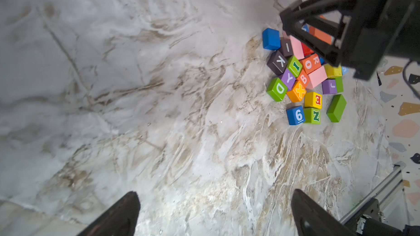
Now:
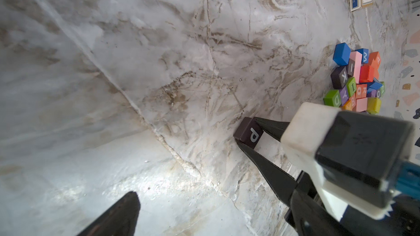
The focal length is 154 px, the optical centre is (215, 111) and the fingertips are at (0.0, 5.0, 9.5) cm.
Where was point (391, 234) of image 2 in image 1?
out of view
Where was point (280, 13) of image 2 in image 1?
[174, 39]
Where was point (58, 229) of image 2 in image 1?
out of view
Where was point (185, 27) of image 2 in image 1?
[60, 108]
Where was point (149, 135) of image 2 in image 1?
[56, 224]
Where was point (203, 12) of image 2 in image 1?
[76, 84]
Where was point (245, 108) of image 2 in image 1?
[165, 148]
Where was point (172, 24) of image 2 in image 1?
[43, 113]
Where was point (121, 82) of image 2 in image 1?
[5, 192]
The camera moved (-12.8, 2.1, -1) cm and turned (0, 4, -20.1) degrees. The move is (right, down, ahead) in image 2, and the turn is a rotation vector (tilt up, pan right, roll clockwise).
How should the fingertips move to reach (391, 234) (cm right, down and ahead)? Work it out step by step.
Match in image 1: out of view, so can't triangulate
Depth by eye ~ 10.7 cm
Right of the camera ~ 12.3 cm
Down from the camera ~ 8.0 cm
From the fingertips = (right, down, depth) - fingertips = (12.3, 8.0, 10.7) - (0.0, 5.0, 9.5) = (12.3, 3.0, 1.2) cm
Between the fingers? no
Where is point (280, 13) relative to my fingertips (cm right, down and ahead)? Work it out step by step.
Match in image 1: (174, 39)
Lens distortion: small
With the camera's turn undone = (174, 39) rotated by (0, -4, 20.1) degrees = (190, 26)
Parallax in x = 190 - 280 = -90 px
Pixels from centre = 190 - 215 = -25 px
Depth = (focal length * move right - pixels from centre * move ahead) / parallax = (154 * (-12.8) - (-25) * (-1)) / (-90) = (-1971.2 - 25) / (-90) = -1996.2 / (-90) = 22.2 cm
Right of the camera ~ 9.3 cm
Down from the camera ~ -13.2 cm
From the fingertips = (right, down, depth) - fingertips = (9.3, -13.2, 22.2) - (0.0, 5.0, 9.5) = (9.3, -18.2, 12.7) cm
Between the fingers? no
